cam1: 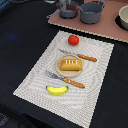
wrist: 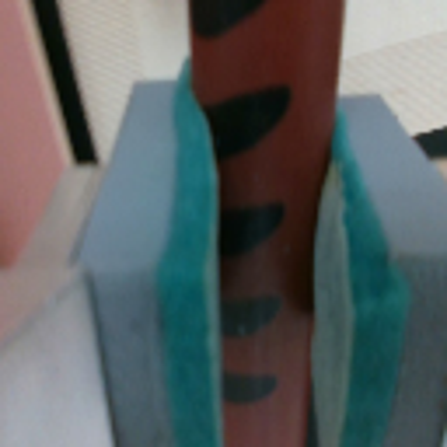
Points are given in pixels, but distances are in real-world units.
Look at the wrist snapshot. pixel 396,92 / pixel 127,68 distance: 16 centimetres
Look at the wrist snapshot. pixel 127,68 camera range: 26 centimetres
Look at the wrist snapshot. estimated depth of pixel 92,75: 26 centimetres
